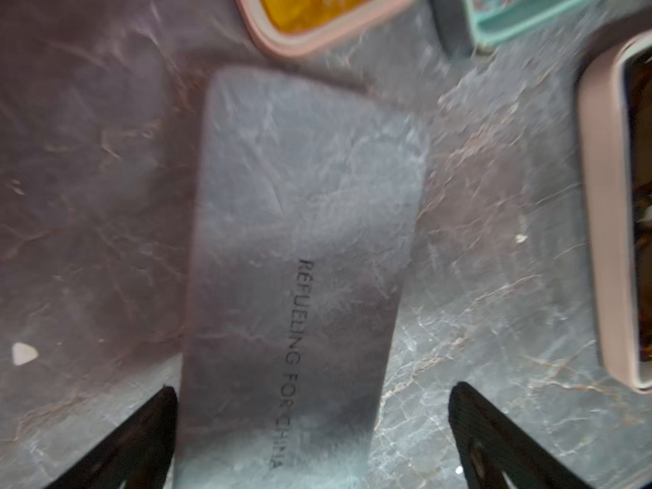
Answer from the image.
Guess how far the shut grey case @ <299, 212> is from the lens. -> About 8.0 cm
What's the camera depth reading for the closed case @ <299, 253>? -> About 8.2 cm
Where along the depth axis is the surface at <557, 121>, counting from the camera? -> About 13.0 cm
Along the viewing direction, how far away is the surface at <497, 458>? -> About 7.5 cm
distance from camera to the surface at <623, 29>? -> About 12.8 cm
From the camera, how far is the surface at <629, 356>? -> About 15.1 cm
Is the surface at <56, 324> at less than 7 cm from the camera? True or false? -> False
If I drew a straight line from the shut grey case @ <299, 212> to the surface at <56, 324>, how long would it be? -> About 10.6 cm
